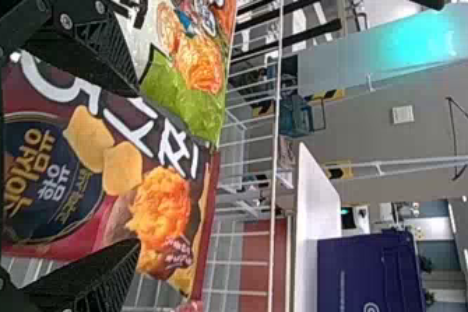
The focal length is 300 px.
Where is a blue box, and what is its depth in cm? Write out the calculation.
Position in the image: (370, 301)
Opposite edges: (317, 283), (421, 283)
Size in the image = 421 − 317 = 104 px
True size ≈ 33.1 cm
Depth = focal length × true size / size in the image = 300 × 33.1 / 104 = 95.5 cm
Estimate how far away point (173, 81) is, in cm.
28.6
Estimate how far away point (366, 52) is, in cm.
248.0
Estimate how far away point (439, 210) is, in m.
8.733
